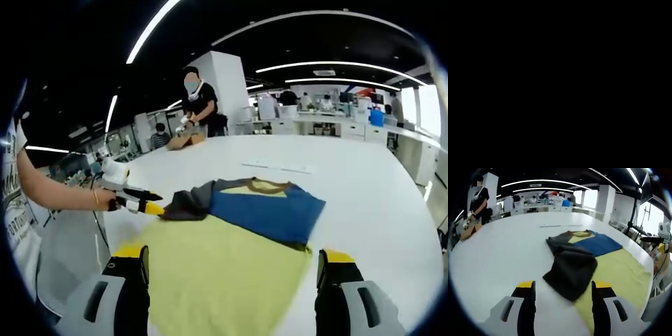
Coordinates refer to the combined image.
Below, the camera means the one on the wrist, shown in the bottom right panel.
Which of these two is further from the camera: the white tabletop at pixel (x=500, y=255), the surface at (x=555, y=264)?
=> white tabletop at pixel (x=500, y=255)
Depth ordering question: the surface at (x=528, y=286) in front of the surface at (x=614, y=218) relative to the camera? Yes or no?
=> Yes.
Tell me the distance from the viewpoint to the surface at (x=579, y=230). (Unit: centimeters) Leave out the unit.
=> 40.7
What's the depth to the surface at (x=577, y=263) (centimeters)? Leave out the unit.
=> 16.6
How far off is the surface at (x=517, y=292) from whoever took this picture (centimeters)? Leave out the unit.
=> 6.8
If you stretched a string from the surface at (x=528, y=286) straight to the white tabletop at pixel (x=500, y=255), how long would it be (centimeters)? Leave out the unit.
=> 19.3
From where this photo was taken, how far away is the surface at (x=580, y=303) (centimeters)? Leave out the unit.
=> 11.1
